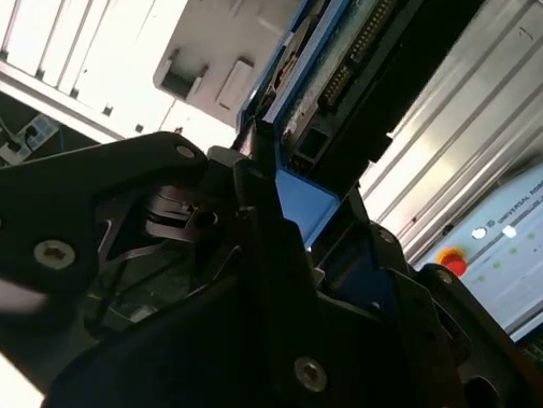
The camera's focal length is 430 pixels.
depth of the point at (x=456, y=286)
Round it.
5 in.
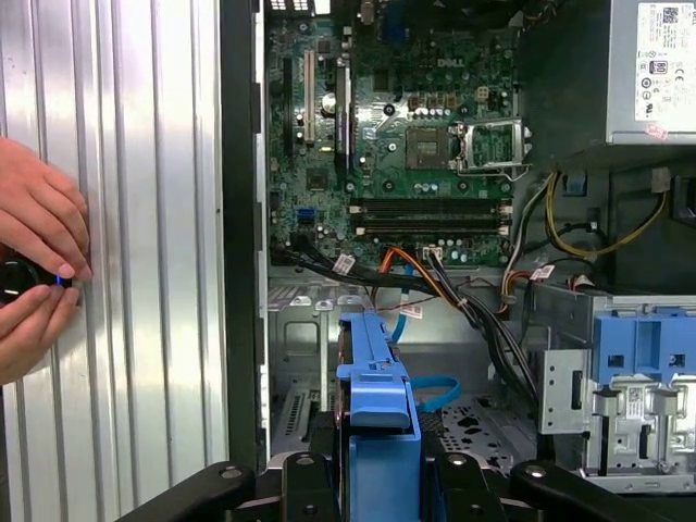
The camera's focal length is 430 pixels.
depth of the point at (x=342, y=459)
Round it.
5 in.
